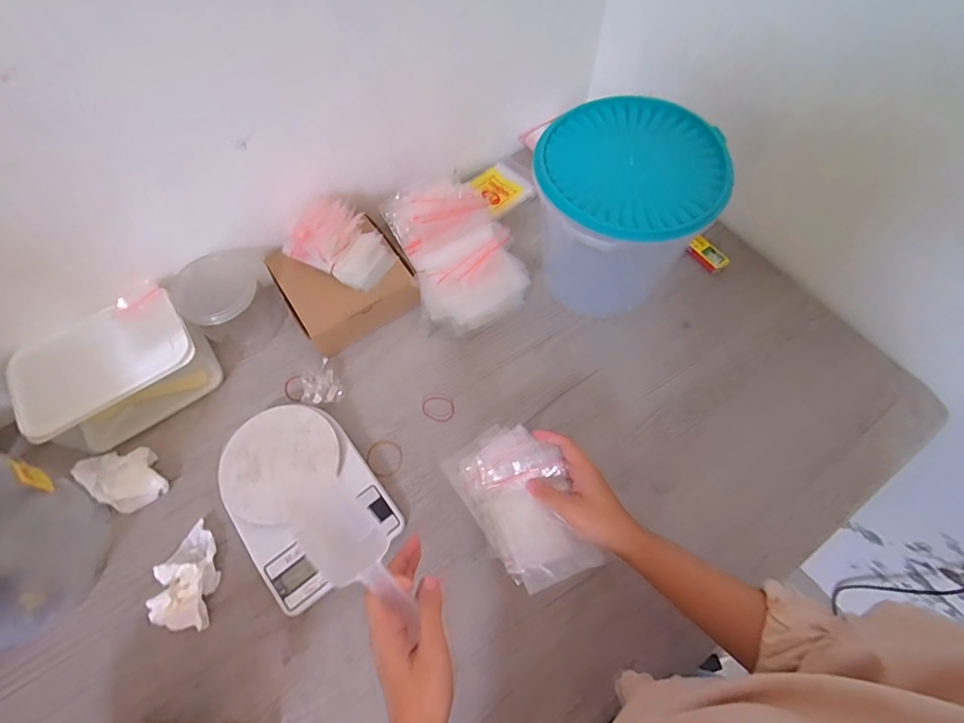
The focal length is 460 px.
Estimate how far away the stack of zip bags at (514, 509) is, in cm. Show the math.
Endpoints: (485, 433), (572, 576)
Real span: about 17.0 cm
Span in the image = sqrt((572 - 485)^2 + (576 - 433)^2) = 167 px
Distance from the camera = focal length * real span / span in the image = 460 * 17.0 / 167 = 46.8 cm
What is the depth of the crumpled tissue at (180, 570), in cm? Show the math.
Endpoints: (200, 519), (172, 631)
Real span: about 12.5 cm
Span in the image = sqrt((200 - 172)^2 + (631 - 519)^2) = 115 px
Distance from the camera = focal length * real span / span in the image = 460 * 12.5 / 115 = 50.0 cm
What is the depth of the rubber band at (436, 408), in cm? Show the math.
Endpoints: (421, 408), (455, 408)
Real span: about 4.3 cm
Span in the image = 455 - 421 = 34 px
Distance from the camera = focal length * real span / span in the image = 460 * 4.3 / 34 = 58.2 cm
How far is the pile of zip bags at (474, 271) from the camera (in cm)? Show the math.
Endpoints: (425, 313), (522, 263)
Real span: about 14.6 cm
Span in the image = sqrt((522 - 425)^2 + (313 - 263)^2) = 109 px
Distance from the camera = focal length * real span / span in the image = 460 * 14.6 / 109 = 61.6 cm
